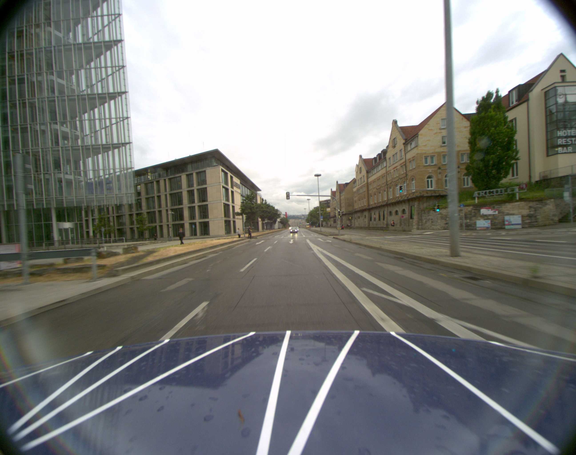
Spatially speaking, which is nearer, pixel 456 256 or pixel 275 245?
pixel 456 256

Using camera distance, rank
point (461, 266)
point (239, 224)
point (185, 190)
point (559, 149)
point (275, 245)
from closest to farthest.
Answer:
point (461, 266), point (275, 245), point (559, 149), point (185, 190), point (239, 224)

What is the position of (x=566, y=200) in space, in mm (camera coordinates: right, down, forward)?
(25787, -2712, 18817)

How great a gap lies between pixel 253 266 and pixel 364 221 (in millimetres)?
56173

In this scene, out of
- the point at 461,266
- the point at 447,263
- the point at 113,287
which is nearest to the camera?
the point at 113,287

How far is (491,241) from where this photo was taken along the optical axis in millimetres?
14687

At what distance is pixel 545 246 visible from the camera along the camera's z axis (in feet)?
38.0

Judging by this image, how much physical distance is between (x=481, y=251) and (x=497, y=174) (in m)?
22.8

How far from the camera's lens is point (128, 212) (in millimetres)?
54944

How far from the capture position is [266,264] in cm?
906

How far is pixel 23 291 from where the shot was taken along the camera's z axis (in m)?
5.72

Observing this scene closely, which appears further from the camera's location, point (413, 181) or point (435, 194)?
point (413, 181)

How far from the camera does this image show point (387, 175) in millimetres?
45010

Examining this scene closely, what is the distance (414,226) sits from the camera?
111ft

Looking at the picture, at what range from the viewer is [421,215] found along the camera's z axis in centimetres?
3304

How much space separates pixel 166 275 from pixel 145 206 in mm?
55367

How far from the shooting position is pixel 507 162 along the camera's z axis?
24.3 metres

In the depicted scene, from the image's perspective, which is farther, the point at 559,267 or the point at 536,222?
the point at 536,222

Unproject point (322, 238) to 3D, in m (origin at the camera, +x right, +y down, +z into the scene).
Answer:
(3.81, 0.96, 23.41)

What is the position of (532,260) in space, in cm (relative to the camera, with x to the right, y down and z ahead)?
(935, 117, 777)

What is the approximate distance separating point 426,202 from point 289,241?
25.8 meters

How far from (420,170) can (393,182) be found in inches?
350

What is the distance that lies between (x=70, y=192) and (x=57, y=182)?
407 centimetres
